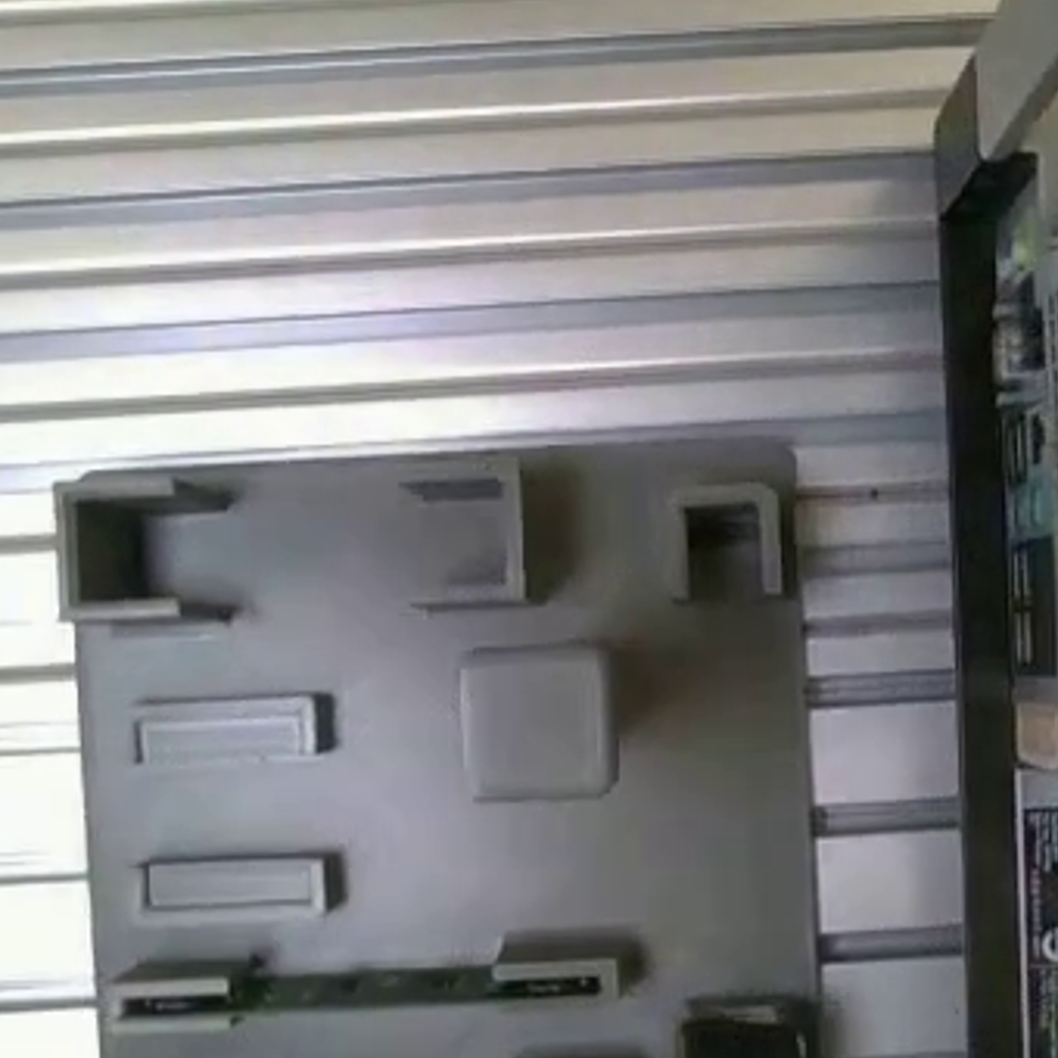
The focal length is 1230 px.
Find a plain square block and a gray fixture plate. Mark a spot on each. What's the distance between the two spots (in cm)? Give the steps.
Plain square block: at (533, 701), depth ≈ 22.9 cm
Gray fixture plate: at (686, 863), depth ≈ 36.9 cm
Difference in the image plane ≈ 6.1 cm
Depth difference = 36.9 − 22.9 = 14.0 cm
Distance = √(difference in the image plane² + depth difference²) = √(6.1² + 14.0²) = 15.3 cm
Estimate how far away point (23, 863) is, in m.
0.38
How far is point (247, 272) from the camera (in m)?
0.37
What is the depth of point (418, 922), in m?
0.37
